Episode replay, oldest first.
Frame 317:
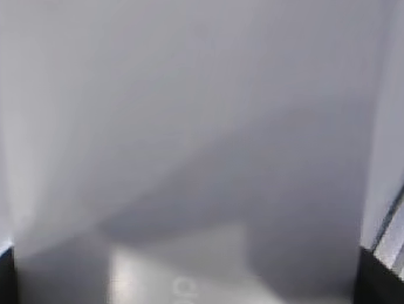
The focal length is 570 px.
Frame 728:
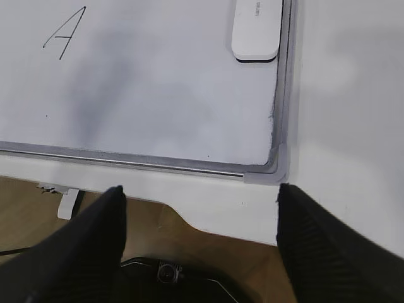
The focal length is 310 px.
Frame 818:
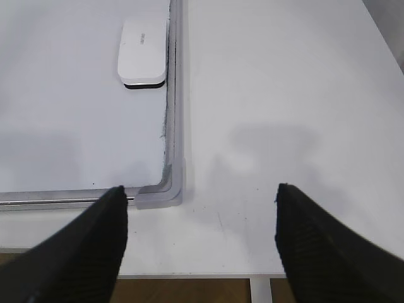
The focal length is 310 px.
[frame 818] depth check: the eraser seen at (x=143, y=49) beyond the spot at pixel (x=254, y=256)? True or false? true
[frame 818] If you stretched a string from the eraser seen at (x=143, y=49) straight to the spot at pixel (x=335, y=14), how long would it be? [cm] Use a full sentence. The segment joining the eraser seen at (x=143, y=49) and the spot at pixel (x=335, y=14) has a length of 33.2 centimetres.
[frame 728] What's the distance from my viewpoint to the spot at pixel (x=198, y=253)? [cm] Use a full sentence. Relative to the camera, the spot at pixel (x=198, y=253) sits at a depth of 100.5 centimetres.
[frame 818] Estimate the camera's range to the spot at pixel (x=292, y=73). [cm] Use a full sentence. The spot at pixel (x=292, y=73) is at a depth of 44.2 centimetres.
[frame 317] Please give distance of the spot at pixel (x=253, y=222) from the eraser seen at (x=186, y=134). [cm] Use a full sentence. The actual distance between the spot at pixel (x=253, y=222) and the eraser seen at (x=186, y=134) is close to 1.9 centimetres.
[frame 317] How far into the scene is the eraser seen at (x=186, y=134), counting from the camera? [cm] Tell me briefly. The depth of the eraser seen at (x=186, y=134) is 9.3 centimetres.
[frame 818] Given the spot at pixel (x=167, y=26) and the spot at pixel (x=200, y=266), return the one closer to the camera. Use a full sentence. Out of the spot at pixel (x=167, y=26) and the spot at pixel (x=200, y=266), closest to the camera is the spot at pixel (x=200, y=266).
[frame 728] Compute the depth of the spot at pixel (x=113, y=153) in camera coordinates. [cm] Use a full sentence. The spot at pixel (x=113, y=153) is at a depth of 40.9 centimetres.
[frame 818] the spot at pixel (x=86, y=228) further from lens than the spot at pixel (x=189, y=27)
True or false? false
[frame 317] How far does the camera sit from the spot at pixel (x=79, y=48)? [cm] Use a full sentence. From where the picture was taken, the spot at pixel (x=79, y=48) is about 8.8 centimetres away.
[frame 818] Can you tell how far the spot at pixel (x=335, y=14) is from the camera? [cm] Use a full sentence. The camera's distance to the spot at pixel (x=335, y=14) comes out to 52.1 centimetres.
